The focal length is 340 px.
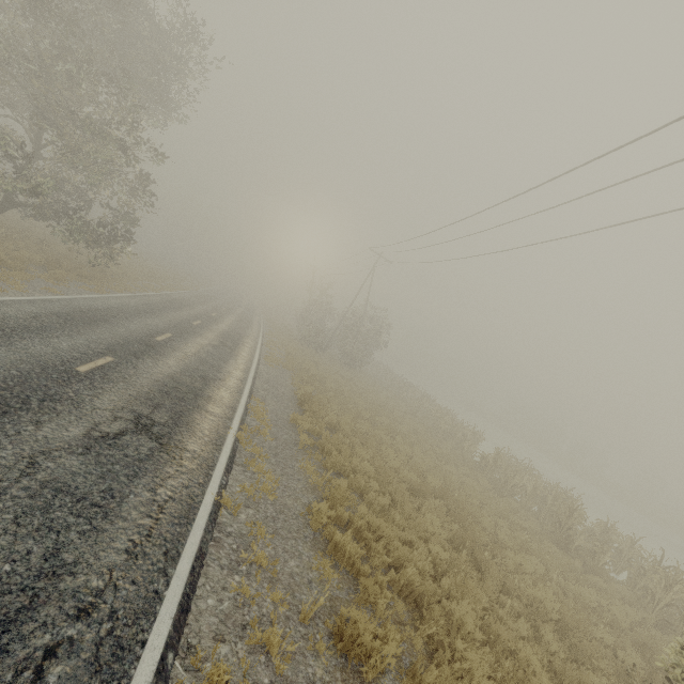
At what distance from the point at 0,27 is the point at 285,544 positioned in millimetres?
18923

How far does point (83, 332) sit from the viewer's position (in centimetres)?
980

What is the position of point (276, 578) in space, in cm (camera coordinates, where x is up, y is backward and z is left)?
(-354, -511, 98)

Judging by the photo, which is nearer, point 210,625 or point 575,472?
point 210,625

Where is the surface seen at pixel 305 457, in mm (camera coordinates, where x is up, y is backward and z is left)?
(-3261, -9617, 1037)

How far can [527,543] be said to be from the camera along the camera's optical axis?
420 inches

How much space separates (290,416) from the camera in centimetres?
1237

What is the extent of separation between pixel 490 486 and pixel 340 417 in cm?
729

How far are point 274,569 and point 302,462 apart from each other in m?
4.04

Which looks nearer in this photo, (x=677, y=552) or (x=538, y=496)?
(x=538, y=496)

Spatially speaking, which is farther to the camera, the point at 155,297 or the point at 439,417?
the point at 439,417

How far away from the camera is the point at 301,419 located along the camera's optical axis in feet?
39.1

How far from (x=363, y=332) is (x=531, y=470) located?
18189 mm

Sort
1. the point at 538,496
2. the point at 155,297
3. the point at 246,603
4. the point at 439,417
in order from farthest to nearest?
the point at 439,417 → the point at 155,297 → the point at 538,496 → the point at 246,603

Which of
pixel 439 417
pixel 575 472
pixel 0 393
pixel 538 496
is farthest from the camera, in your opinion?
pixel 575 472

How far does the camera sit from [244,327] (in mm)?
25734

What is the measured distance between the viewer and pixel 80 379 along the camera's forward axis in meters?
7.24

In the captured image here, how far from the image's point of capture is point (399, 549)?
278 inches

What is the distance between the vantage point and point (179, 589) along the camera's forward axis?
4062mm

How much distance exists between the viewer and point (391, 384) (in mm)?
33719

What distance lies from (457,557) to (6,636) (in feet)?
27.2

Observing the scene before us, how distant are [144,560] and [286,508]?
3.13 meters

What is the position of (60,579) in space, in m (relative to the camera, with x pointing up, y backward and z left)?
(-2.42, -3.49, 2.87)
